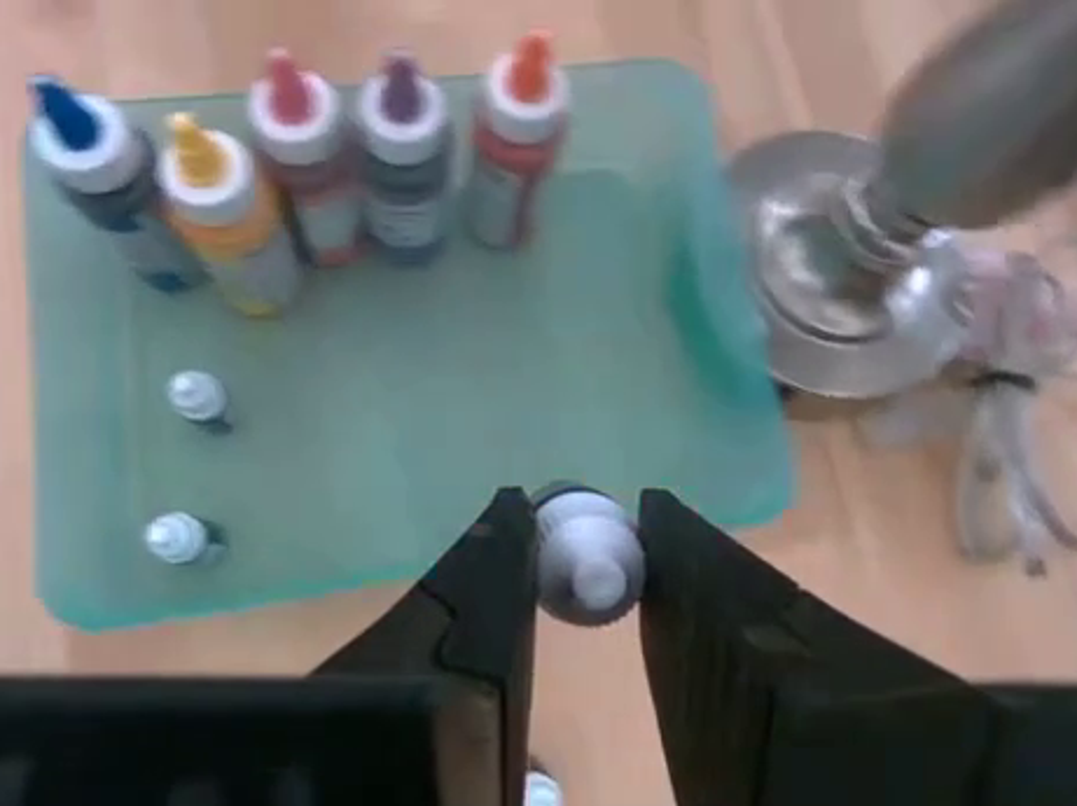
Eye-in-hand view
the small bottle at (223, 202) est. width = 31mm.
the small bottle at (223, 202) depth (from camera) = 238mm.
